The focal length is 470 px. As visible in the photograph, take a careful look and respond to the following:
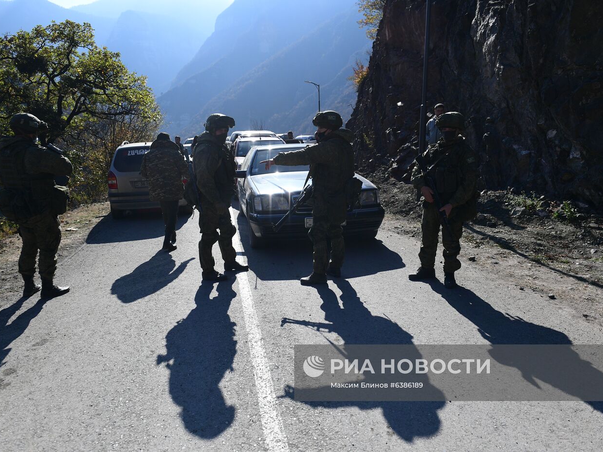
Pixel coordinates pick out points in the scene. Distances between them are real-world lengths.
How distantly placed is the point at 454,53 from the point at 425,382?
12.8 meters

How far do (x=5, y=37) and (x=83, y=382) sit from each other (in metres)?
20.1

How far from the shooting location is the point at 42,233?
5648mm

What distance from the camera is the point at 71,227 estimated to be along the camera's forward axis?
35.8ft

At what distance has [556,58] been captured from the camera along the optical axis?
9.33 metres

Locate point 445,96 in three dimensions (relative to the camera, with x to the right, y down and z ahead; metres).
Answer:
(4.47, -4.03, 14.74)

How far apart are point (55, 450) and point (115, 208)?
30.5 ft

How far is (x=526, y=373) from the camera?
11.9ft

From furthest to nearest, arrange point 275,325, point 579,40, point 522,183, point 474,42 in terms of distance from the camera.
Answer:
point 474,42, point 522,183, point 579,40, point 275,325

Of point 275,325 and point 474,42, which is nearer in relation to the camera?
point 275,325

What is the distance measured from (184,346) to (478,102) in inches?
432

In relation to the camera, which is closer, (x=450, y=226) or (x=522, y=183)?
(x=450, y=226)

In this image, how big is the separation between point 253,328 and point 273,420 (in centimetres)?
161

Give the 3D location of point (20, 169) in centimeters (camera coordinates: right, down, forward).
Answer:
(-324, -65, 539)

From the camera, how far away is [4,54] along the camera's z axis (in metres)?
18.5

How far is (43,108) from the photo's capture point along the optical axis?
1886 centimetres

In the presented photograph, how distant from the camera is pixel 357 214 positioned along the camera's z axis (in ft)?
24.8

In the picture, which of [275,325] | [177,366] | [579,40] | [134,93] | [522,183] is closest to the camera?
[177,366]

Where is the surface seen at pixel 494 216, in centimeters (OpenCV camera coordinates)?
(391, -20, 966)

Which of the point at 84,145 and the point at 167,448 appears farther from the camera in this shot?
the point at 84,145

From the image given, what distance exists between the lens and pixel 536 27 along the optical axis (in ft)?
32.1

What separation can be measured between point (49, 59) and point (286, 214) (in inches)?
694

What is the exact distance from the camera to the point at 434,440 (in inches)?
111
